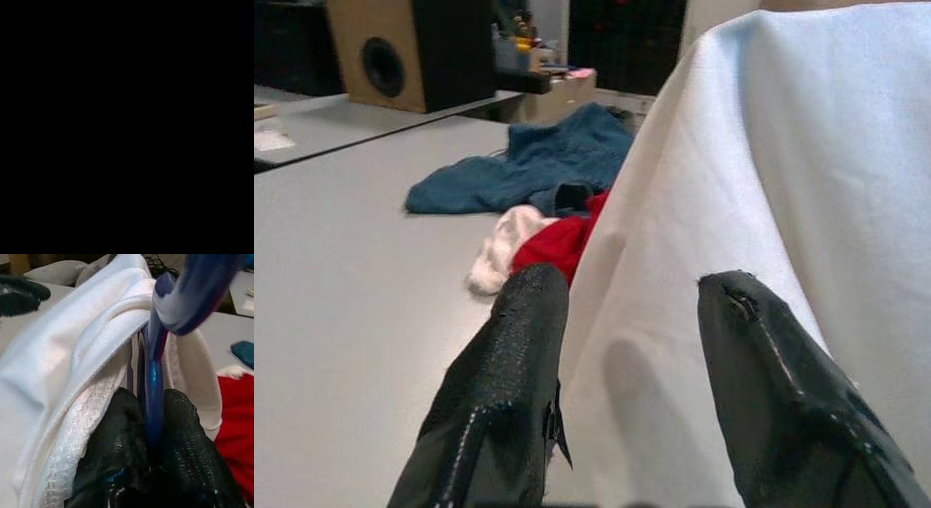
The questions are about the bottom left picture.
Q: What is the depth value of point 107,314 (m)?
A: 0.091 metres
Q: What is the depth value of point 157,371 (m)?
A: 0.073 metres
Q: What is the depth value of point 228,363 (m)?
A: 0.565 metres
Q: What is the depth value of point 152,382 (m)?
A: 0.071 metres
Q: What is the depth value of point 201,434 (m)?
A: 0.067 metres
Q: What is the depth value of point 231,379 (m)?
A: 0.417 metres
